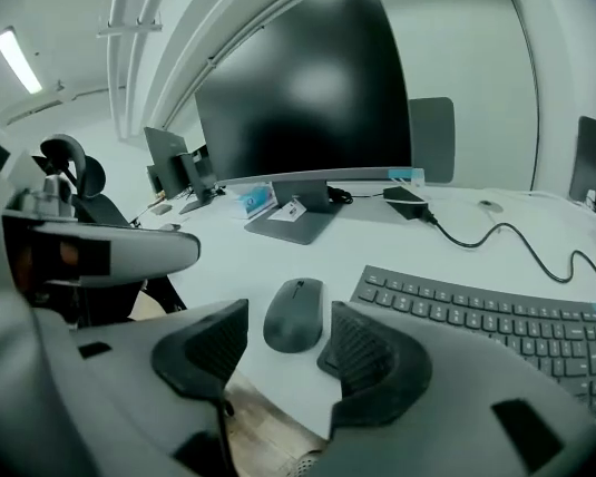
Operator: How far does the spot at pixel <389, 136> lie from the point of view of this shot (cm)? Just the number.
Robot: 18.8
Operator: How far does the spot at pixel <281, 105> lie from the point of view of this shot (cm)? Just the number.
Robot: 24.8
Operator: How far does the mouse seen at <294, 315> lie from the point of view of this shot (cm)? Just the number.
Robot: 16.9
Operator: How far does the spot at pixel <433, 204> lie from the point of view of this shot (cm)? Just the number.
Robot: 34.2
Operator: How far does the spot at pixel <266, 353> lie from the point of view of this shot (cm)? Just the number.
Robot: 17.0
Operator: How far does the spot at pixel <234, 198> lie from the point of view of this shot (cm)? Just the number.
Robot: 50.1
